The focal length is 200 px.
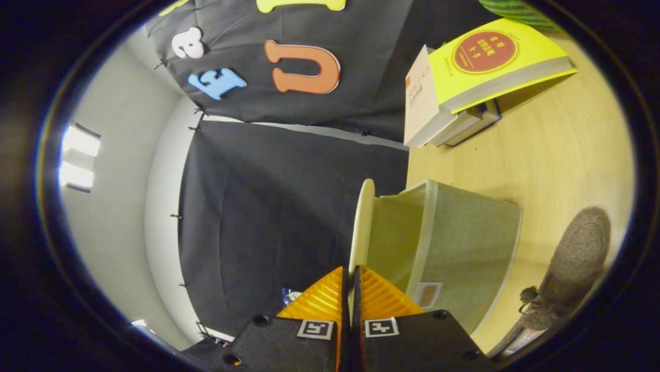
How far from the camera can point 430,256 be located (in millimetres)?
161

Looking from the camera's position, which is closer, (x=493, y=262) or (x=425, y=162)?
(x=493, y=262)

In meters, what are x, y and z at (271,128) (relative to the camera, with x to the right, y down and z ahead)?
(-0.357, -0.397, 1.111)

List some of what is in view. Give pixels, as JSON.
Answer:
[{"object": "wooden table", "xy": [557, 145]}, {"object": "pale lid", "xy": [361, 223]}]

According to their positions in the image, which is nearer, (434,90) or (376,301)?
(376,301)

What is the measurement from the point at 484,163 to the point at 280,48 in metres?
0.771

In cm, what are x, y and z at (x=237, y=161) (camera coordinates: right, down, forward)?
(-57.7, -17.5, 112.3)

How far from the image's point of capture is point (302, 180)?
1.047m

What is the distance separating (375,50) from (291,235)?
3.394 ft

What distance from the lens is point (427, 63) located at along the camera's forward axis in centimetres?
31.4

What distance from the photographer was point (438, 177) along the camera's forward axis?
471 millimetres

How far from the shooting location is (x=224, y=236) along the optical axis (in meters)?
1.051

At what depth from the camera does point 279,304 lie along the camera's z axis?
38.29 inches

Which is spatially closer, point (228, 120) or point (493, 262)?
point (493, 262)

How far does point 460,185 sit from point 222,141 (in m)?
1.348

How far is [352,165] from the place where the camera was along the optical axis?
995mm

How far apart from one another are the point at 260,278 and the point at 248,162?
0.801m

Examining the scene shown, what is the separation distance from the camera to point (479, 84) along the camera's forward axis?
0.577 feet
